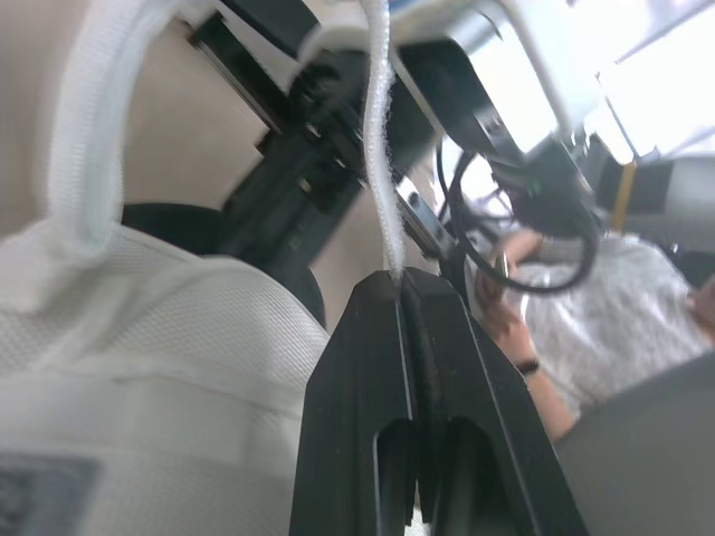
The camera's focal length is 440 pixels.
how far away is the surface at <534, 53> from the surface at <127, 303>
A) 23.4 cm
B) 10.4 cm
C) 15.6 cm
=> B
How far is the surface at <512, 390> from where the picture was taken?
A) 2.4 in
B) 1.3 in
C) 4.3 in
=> A
